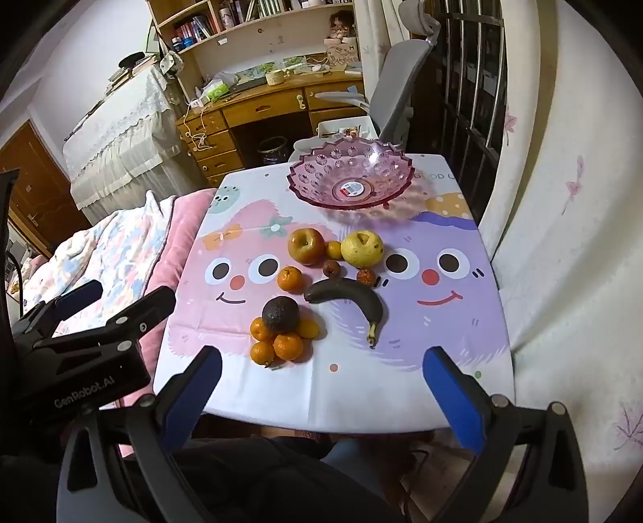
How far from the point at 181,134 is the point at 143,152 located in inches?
11.47

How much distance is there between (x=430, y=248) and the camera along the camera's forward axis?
1.414ft

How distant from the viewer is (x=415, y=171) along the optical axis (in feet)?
1.810

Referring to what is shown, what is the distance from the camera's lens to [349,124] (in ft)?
3.218

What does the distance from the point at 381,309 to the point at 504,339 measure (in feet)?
0.734

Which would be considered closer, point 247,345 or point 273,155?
point 247,345

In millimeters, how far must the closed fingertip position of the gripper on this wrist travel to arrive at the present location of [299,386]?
257

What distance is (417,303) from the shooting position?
15.05 inches

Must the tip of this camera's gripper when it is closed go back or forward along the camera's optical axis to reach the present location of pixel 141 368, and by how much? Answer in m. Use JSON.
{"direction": "back", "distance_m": 0.049}

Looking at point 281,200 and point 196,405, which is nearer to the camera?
point 196,405

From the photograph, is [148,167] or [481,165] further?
[148,167]

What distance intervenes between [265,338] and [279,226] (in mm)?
258

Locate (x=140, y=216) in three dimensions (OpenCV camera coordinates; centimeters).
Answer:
(-85.6, -28.6, 90.1)

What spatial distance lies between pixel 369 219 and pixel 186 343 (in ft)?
1.466

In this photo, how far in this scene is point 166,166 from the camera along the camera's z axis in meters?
1.273

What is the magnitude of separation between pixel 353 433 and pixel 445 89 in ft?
3.505

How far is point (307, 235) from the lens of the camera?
1.387 ft

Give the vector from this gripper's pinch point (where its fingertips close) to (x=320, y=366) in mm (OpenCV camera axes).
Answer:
(-4, 100, 230)

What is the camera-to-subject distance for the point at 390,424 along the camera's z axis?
0.971 feet

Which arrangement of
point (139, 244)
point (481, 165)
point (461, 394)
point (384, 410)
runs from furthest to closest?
1. point (139, 244)
2. point (481, 165)
3. point (384, 410)
4. point (461, 394)

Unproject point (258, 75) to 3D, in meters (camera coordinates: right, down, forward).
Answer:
(-0.453, -1.422, 1.261)

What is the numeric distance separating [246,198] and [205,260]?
201 millimetres

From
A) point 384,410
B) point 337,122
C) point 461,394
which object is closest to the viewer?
point 461,394

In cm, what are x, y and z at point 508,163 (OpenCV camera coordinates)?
(27.0, -16.4, 25.3)

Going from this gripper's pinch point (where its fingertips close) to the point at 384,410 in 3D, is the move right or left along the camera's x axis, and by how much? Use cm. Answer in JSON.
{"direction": "right", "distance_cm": 8.8}

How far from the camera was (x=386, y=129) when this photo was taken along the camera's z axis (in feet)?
2.131

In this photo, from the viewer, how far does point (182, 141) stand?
127.5 cm
